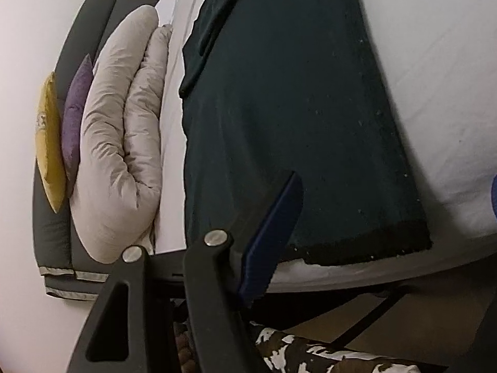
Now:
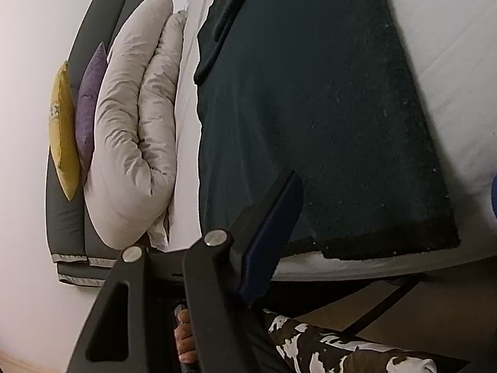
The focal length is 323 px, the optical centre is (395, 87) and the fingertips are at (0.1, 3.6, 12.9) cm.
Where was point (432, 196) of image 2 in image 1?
[405, 200]
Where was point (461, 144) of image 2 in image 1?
[431, 152]
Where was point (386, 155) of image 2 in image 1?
[362, 163]
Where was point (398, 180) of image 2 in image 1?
[372, 189]
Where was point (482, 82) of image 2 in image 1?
[450, 93]
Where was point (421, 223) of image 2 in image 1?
[396, 226]
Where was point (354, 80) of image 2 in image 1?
[331, 94]
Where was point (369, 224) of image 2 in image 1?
[348, 229]
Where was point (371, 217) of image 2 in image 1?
[349, 222]
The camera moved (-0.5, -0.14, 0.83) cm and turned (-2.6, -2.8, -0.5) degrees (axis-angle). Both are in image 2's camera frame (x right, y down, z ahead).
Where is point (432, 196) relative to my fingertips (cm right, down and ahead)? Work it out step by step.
Same point in image 1: (405, 200)
Lens distortion: too large to triangulate
Estimated depth ≈ 12.8 cm
Right of the camera ≈ 1.5 cm
Down from the camera ≈ 4.5 cm
Offset = (right, down, depth) - fingertips = (1.5, 4.5, 12.8) - (0.1, 3.6, 12.9) = (1.4, 0.9, -0.1) cm
Between the fingers? yes
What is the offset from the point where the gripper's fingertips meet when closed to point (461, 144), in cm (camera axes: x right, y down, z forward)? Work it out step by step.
Same point in image 1: (431, 152)
Lens distortion: small
Corrected for the turn = (431, 152) rotated by (2.6, 2.8, 0.5) degrees = (446, 138)
Shift in x = 446 - 461 = -15 px
Pixels from centre = 446 - 395 = 51 px
Depth = (focal length * move right - pixels from centre * move ahead) / shift = (323 * (-0.5) - 51 * 0.83) / (-15) = (-161.5 - 42.33) / (-15) = -203.83 / (-15) = 13.6 cm
Right of the camera = (x - centre x) * depth / focal length = (461 - 395) * 13.6 / 323 = 2.8 cm
Down from the camera = (y - centre y) * depth / focal length = (144 - 87) * 13.6 / 323 = 2.4 cm
Offset = (right, down, depth) - fingertips = (2.8, 2.4, 13.6) - (0.1, 3.6, 12.9) = (2.7, -1.2, 0.7) cm
Between the fingers? maybe
